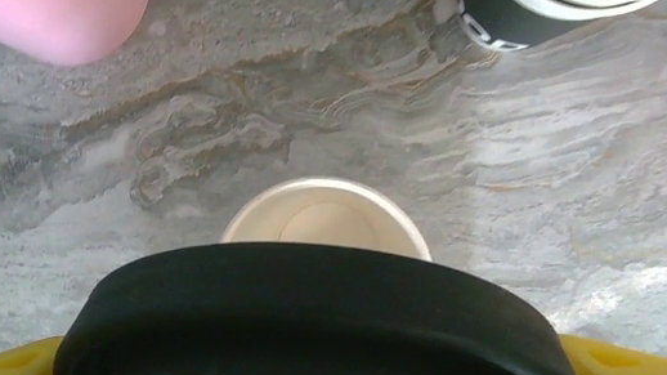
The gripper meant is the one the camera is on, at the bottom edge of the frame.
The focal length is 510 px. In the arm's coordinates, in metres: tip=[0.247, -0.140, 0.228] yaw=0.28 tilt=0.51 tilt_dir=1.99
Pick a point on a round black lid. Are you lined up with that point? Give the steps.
Round black lid: at (310, 367)
Where the gripper would land: (310, 365)
Gap right in the image ≈ 0.003 m
Gap up in the image ≈ 0.010 m
Image right, in the arm's axes = (cos(yaw), sin(yaw)) = (cos(0.28), sin(0.28)) = (0.961, 0.276)
Image up, in the arm's axes = (-sin(yaw), cos(yaw)) = (-0.276, 0.961)
Move = gap right × image right + gap up × image up = 0.003 × (0.961, 0.276) + 0.010 × (-0.276, 0.961) = (0.000, 0.010) m
Target = tip + move = (0.247, -0.140) + (0.000, 0.010) = (0.247, -0.130) m
Length of the move = √(0.000² + 0.010²) = 0.010 m
Lined up (within 0.02 m)? 0.010 < 0.02, so yes
